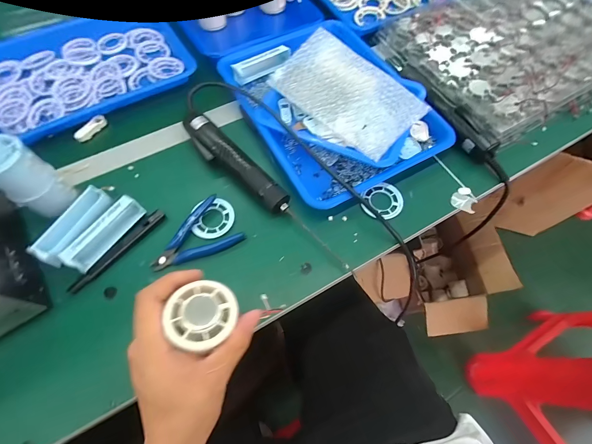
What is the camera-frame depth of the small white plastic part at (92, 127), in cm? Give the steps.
Edges: (77, 140), (105, 117)
Physical span across the line of sight ~ 5.8 cm
Span in the image = sqrt((105 - 77)**2 + (140 - 117)**2) = 36 px
Focal length ~ 300 px
Depth = focal length * physical span / span in the image = 300 * 5.8 / 36 = 48.3 cm
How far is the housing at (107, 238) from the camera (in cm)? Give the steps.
Edges: (69, 267), (136, 200)
Physical span across the line of sight ~ 11.9 cm
Span in the image = sqrt((136 - 69)**2 + (267 - 200)**2) = 95 px
Depth = focal length * physical span / span in the image = 300 * 11.9 / 95 = 37.6 cm
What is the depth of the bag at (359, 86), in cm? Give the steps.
Edges: (292, 54), (399, 138)
Physical span across the line of sight ~ 19.9 cm
Span in the image = sqrt((399 - 292)**2 + (138 - 54)**2) = 136 px
Depth = focal length * physical span / span in the image = 300 * 19.9 / 136 = 43.9 cm
